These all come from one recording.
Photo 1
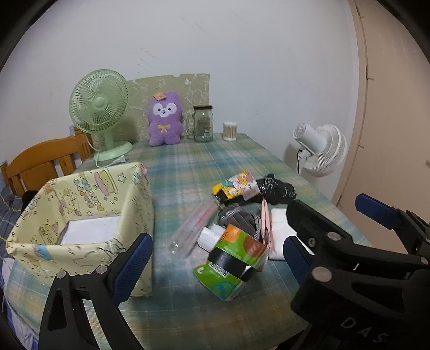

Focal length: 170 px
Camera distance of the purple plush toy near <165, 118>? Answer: 55.2 centimetres
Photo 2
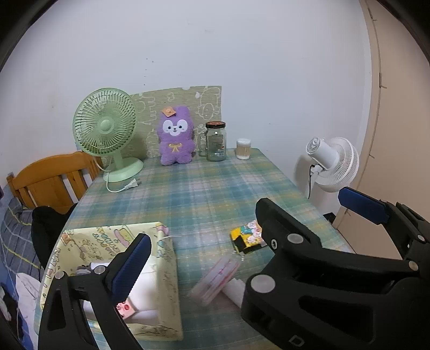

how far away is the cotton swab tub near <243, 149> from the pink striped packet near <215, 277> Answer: 48.8 centimetres
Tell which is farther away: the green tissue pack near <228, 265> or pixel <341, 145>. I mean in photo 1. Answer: Pixel <341, 145>
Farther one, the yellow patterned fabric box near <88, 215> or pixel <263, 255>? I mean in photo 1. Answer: The yellow patterned fabric box near <88, 215>
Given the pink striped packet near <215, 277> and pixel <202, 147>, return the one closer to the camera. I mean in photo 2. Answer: The pink striped packet near <215, 277>
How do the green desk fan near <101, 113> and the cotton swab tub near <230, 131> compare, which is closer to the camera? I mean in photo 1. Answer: The green desk fan
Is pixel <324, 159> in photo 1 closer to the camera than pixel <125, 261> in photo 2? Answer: No
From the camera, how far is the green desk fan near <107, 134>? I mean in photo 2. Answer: 39.2 centimetres
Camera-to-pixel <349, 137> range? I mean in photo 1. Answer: 91.2 centimetres
